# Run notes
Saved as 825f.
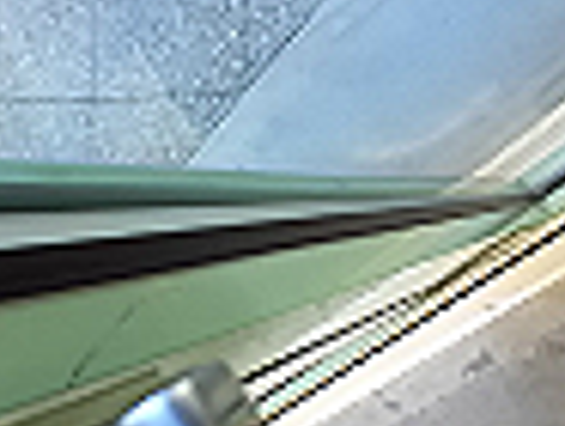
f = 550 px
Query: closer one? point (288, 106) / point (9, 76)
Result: point (288, 106)
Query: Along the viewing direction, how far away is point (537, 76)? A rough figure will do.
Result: about 84 cm
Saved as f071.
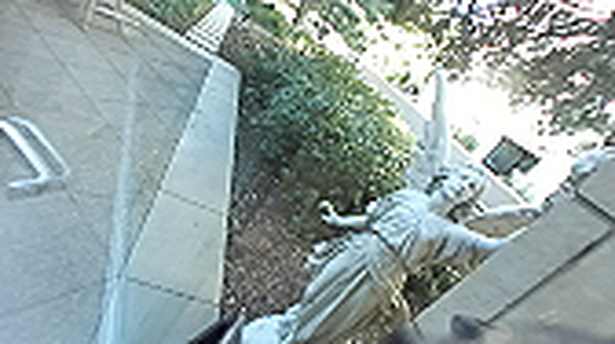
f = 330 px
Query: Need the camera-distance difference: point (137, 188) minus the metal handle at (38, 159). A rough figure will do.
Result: about 28 cm
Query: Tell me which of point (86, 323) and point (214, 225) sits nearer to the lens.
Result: point (86, 323)
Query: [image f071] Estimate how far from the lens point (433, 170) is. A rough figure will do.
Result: about 109 cm
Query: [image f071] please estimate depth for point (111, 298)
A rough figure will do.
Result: about 125 cm
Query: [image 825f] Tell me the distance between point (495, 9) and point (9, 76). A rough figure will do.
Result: about 104 cm
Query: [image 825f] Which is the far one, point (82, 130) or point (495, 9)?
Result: point (82, 130)
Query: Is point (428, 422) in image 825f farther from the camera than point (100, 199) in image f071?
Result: no
